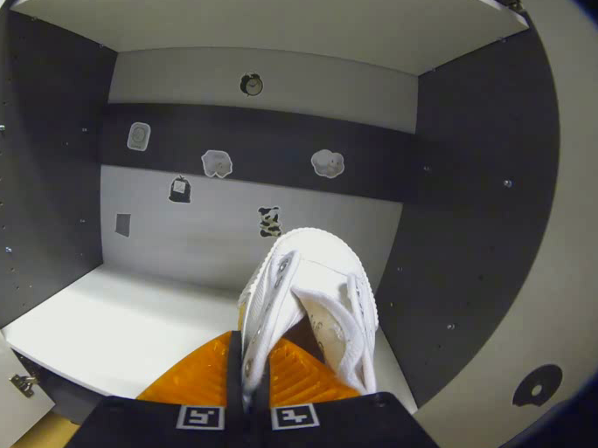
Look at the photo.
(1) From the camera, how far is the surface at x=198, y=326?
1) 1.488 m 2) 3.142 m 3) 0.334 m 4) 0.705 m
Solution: 3) 0.334 m
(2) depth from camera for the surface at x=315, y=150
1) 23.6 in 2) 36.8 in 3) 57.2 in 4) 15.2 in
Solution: 4) 15.2 in
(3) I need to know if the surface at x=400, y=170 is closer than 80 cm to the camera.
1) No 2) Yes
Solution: 2) Yes
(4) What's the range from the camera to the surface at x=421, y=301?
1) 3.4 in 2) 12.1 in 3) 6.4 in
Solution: 2) 12.1 in
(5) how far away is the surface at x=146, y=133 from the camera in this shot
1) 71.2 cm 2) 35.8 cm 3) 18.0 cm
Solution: 2) 35.8 cm
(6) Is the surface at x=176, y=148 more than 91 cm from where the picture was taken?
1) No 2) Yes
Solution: 1) No
